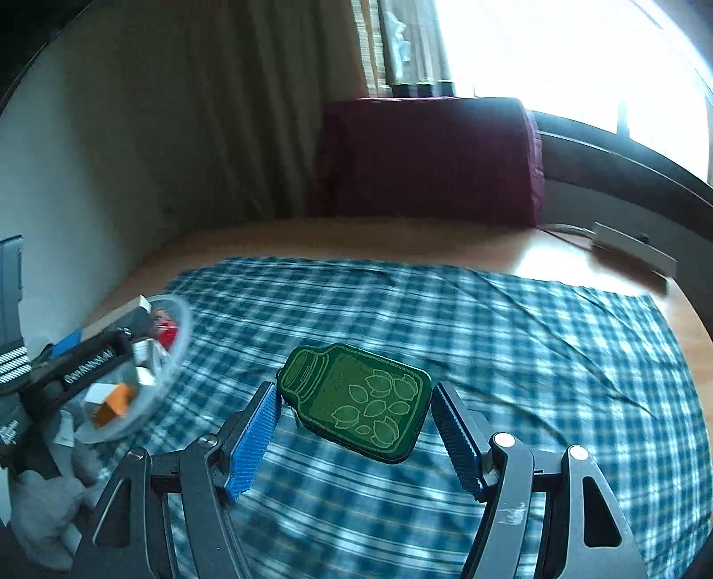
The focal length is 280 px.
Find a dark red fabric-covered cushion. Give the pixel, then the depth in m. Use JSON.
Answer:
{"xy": [428, 161], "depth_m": 0.433}

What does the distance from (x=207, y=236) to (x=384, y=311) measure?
500 mm

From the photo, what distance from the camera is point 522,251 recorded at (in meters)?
0.338

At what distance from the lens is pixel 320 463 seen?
161mm

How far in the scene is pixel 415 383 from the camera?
0.107 meters

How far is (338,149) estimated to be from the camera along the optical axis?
19.91 inches

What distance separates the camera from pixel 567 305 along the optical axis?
24.1cm

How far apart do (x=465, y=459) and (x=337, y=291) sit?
257 millimetres

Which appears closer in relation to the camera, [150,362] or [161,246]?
[150,362]

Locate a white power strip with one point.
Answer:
(633, 250)

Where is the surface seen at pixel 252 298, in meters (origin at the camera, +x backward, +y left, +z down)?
(-0.325, 0.131, -0.017)

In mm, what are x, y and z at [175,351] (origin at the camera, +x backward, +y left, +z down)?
(-214, 171, 37)

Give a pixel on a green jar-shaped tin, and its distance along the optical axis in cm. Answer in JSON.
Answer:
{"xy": [357, 403], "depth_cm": 10.4}

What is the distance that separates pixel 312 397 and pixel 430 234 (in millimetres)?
360

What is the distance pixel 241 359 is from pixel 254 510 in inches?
5.75

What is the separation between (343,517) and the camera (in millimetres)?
131

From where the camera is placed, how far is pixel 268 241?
46.1cm

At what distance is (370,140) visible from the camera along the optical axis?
0.465 m

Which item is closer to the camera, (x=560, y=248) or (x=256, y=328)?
(x=256, y=328)

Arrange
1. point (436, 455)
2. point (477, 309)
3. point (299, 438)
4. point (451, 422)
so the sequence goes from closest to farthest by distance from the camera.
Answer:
point (451, 422) → point (436, 455) → point (299, 438) → point (477, 309)
